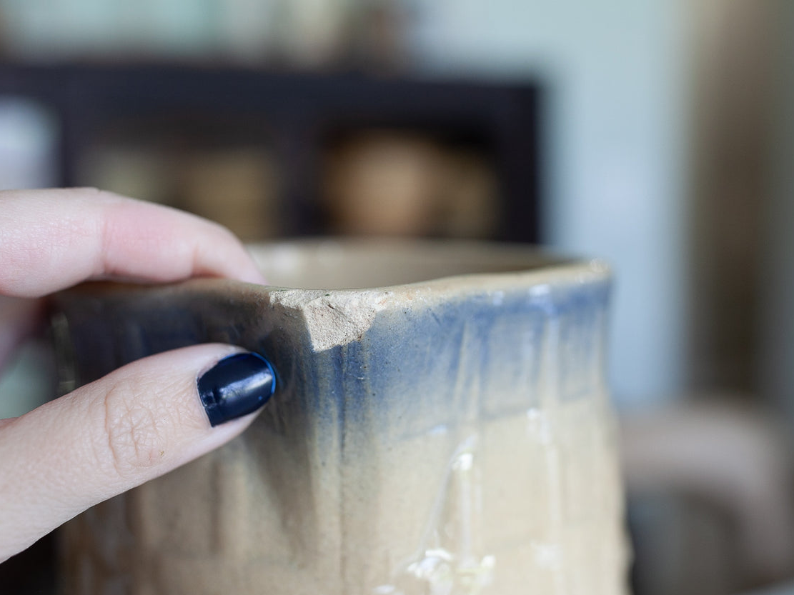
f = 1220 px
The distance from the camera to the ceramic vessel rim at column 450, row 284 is 240 mm.
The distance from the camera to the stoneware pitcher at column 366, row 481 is 240 mm.
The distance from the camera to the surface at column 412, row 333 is 236 mm.
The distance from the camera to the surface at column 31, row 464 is 223 mm.
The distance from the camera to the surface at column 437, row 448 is 245 mm.
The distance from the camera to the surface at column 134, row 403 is 230 mm.
